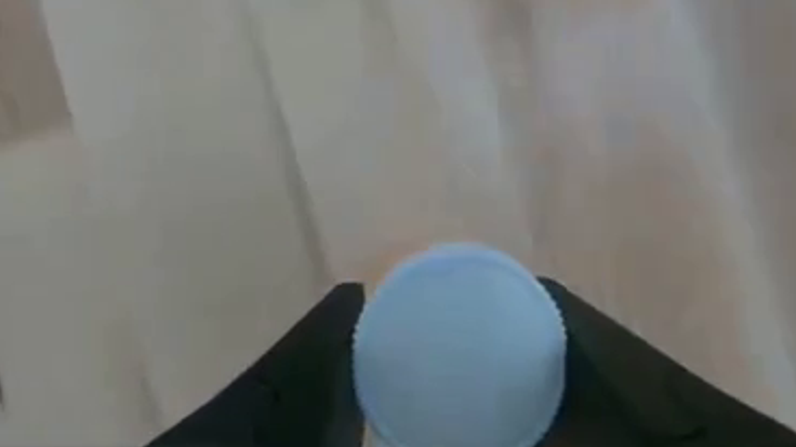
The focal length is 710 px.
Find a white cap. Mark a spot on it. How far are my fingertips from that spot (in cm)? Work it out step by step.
Where the fingertips would meet: at (437, 313), depth ≈ 10.9 cm
White cap: at (457, 331), depth ≈ 8.6 cm
Ahead = object depth − fingertip depth = 8.6 − 10.9 = -2.3 cm
Right of the fingertips ≈ 0.0 cm
Down from the fingertips ≈ -0.2 cm
Straight-line distance = √(ahead² + right² + down²) = √((-2.3)² + 0.0² + (-0.2)²) = 2.3 cm
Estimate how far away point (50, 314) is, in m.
0.151
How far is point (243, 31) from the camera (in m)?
0.149
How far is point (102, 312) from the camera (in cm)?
15.1
